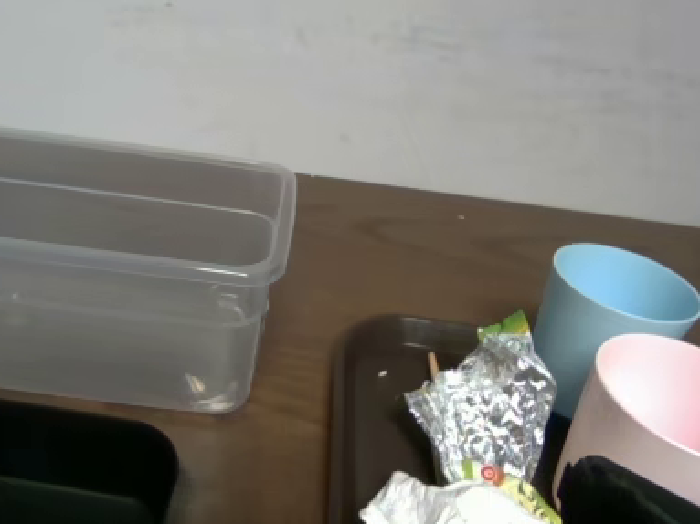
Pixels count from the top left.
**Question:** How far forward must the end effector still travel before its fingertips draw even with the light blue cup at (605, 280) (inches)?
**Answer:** about 9.5 inches

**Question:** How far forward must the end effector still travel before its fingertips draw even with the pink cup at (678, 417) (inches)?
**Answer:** about 5.7 inches

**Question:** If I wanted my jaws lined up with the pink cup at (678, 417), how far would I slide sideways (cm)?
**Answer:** right 18.1 centimeters

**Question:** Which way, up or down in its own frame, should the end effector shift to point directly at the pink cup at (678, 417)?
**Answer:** down

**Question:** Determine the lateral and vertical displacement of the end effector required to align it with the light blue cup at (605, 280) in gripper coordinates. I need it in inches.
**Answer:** right 7.4 inches / down 3.1 inches

